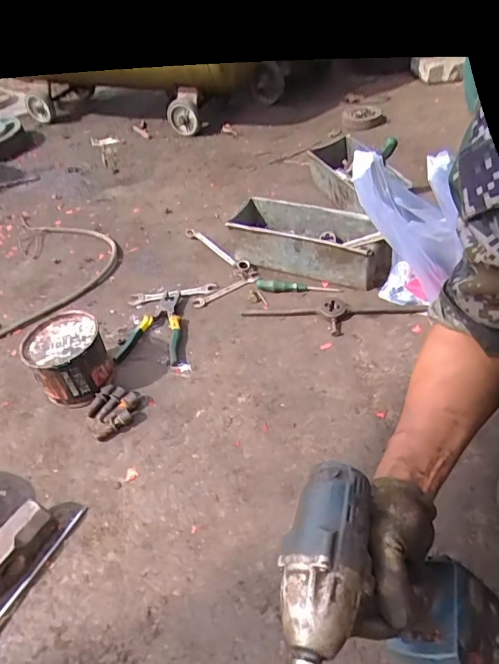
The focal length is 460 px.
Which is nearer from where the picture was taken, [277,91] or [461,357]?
[461,357]

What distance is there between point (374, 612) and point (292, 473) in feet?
0.88

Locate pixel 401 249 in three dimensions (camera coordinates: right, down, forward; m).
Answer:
(0.231, -0.126, 0.696)

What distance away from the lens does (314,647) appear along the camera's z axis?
30.0 centimetres

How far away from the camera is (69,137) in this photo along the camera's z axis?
1284 millimetres

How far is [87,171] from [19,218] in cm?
21.5

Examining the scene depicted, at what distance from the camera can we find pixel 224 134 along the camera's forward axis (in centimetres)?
120.0

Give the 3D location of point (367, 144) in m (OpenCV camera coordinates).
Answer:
(0.300, -0.478, 1.169)

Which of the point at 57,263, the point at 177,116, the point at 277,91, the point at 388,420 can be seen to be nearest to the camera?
the point at 388,420

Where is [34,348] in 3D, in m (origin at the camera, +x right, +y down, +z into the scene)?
(-0.336, 0.025, 0.716)

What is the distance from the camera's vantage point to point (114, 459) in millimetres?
667

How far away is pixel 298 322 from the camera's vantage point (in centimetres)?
81.3

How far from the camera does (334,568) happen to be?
318 millimetres

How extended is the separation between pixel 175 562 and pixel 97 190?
3.131 ft

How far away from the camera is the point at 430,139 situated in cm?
114.3

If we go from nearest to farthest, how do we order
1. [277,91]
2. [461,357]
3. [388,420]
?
1. [461,357]
2. [388,420]
3. [277,91]

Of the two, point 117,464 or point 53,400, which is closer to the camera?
point 117,464

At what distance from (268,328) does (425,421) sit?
1.320 ft

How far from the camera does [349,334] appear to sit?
2.531 feet

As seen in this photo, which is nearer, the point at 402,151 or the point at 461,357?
the point at 461,357

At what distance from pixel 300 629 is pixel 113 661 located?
301 mm

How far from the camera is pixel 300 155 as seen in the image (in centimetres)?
117.2

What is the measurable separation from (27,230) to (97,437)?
0.70 m
